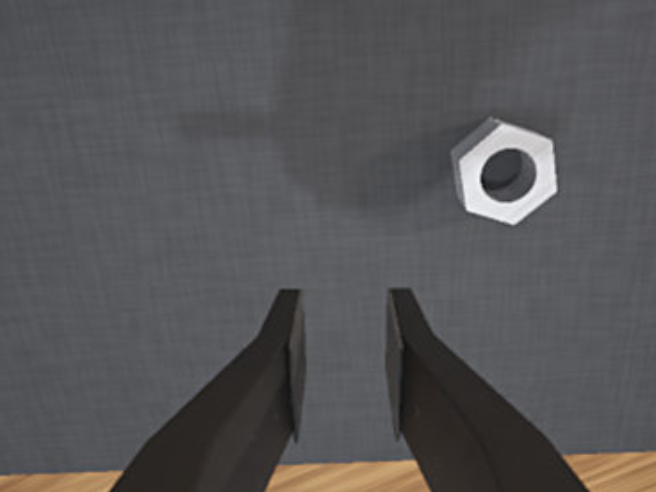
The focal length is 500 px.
(1) How far does the camera sit from pixel x=220, y=289?
A: 21.5 cm B: 66.2 cm C: 37.7 cm
Solution: A: 21.5 cm
(2) How far away from the viewer does the nut seen at x=517, y=191 sit?
A: 18.3 cm B: 38.0 cm
Solution: A: 18.3 cm
(3) For my depth test, please say which of pixel x=337, y=2 and pixel x=248, y=268 is the farther object.
A: pixel x=337, y=2 B: pixel x=248, y=268
Solution: B: pixel x=248, y=268
(4) Which lies at the greater depth: pixel x=106, y=327 or pixel x=505, y=191?
A: pixel x=106, y=327 B: pixel x=505, y=191
Solution: A: pixel x=106, y=327
(5) how far away is pixel x=184, y=378 from the camera in this shot
A: 23.3 cm B: 34.9 cm
Solution: A: 23.3 cm
(6) Say the depth of pixel x=198, y=122.
A: 18.8 cm B: 8.8 cm
Solution: A: 18.8 cm
